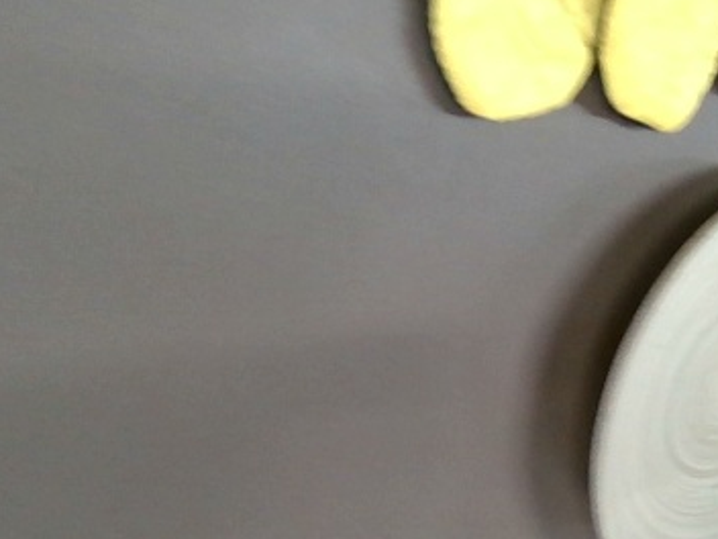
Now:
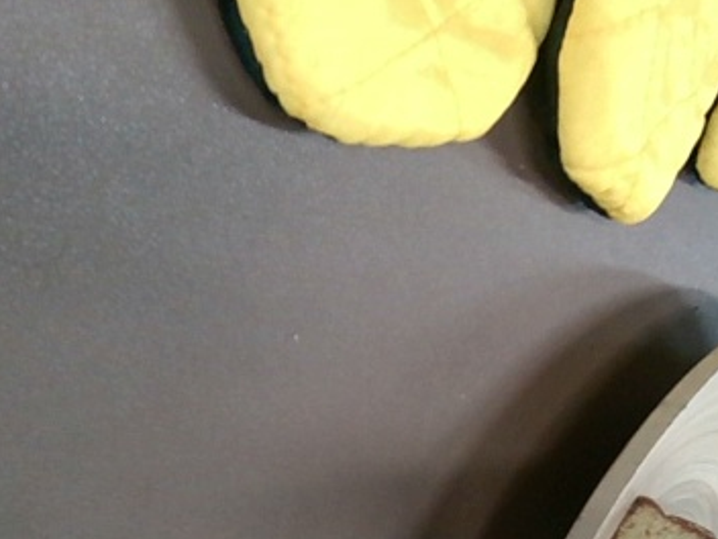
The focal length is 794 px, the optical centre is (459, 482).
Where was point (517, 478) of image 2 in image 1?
[619, 295]
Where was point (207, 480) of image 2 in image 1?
[444, 288]
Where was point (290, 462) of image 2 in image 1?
[483, 280]
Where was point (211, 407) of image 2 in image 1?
[444, 251]
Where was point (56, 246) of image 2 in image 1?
[382, 183]
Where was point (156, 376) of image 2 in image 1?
[421, 237]
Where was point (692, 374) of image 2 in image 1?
[717, 218]
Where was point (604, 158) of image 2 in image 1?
[638, 100]
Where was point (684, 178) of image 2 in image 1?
out of view
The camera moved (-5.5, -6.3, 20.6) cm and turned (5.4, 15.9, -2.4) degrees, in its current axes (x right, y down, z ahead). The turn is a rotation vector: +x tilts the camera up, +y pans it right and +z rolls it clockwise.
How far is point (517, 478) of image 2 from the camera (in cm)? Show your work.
Match in image 1: (619, 295)
Lens distortion: small
With the camera's turn undone = (619, 295) rotated by (-5.4, -15.9, 2.4) degrees = (401, 378)
Shift in x = 401 - 517 = -116 px
Pixels from centre = 401 - 459 = -58 px
Depth = (focal length * move right - pixels from centre * move ahead) / shift = (794 * (-5.5) - (-58) * 20.6) / (-116) = (-4367 - (-1194.8)) / (-116) = -3172.2 / (-116) = 27.3 cm
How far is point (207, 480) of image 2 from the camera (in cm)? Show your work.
Match in image 1: (444, 288)
Lens distortion: small
With the camera's turn undone = (444, 288) rotated by (-5.4, -15.9, 2.4) degrees = (226, 354)
Shift in y = 354 - 480 = -126 px
Pixels from centre = 354 - 482 = -128 px
Depth = (focal length * move down - pixels from centre * move ahead) / shift = (794 * (-6.3) - (-128) * 20.6) / (-126) = (-5002.2 - (-2636.8)) / (-126) = -2365.4 / (-126) = 18.8 cm
